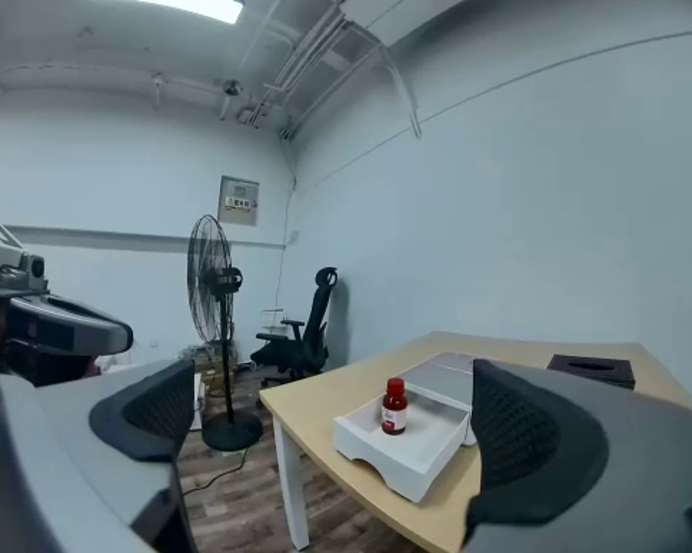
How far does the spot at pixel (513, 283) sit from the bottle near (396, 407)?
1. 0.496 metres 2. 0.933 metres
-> 2
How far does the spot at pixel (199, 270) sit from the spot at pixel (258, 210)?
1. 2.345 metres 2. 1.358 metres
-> 2
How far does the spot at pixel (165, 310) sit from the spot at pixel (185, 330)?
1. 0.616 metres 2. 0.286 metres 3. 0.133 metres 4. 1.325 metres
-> 2
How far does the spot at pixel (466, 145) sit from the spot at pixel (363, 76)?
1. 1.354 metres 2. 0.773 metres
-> 1
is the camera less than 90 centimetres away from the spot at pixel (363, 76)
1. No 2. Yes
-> 1
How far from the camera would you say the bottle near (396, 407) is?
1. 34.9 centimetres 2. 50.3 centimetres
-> 1
